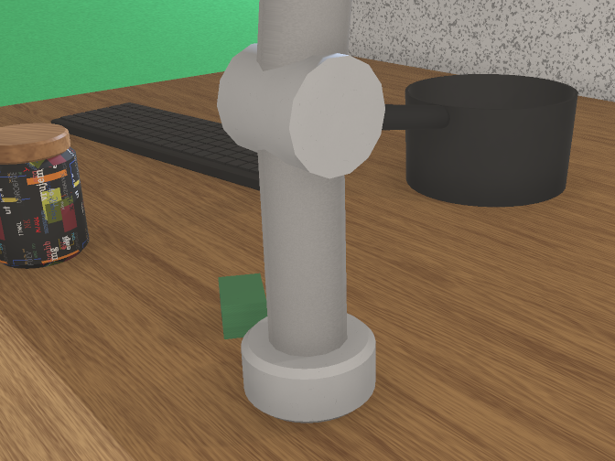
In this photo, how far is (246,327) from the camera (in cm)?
50.4

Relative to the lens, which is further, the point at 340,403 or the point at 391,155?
the point at 391,155

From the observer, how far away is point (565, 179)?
74.7 centimetres

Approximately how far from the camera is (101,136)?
0.960 metres

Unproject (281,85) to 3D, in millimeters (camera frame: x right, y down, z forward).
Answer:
(-12, -68, 352)

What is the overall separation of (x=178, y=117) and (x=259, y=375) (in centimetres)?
66.0

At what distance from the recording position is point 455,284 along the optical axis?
567mm

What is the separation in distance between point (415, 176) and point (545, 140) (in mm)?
132

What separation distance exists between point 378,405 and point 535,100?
0.496m

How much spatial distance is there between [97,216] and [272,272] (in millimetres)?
371

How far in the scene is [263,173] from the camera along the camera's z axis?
1.274 feet

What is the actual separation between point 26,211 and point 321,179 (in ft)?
1.030

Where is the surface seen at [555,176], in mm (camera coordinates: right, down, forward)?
(239, -52, 724)

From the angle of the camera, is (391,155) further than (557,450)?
Yes

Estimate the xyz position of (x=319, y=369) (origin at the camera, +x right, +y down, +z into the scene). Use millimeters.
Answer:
(7, 74, 404)

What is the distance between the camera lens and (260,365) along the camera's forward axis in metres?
0.413

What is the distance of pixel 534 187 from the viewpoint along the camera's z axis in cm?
71.3

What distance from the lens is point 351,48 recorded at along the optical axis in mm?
1532

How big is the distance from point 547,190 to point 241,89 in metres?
0.438

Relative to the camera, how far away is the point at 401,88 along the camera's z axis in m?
1.230
